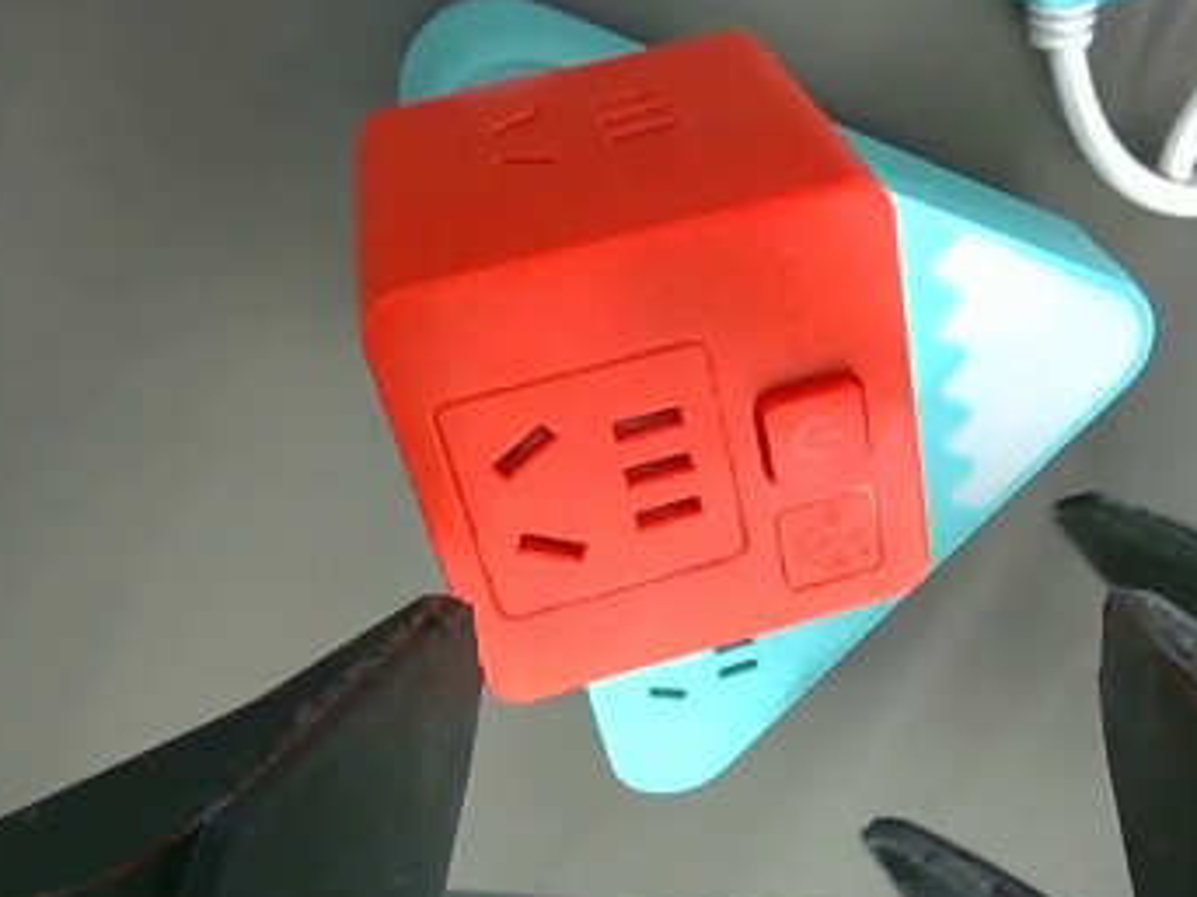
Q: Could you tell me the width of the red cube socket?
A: roughly 5.8 cm
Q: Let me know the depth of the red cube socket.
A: 15.1 cm from the camera.
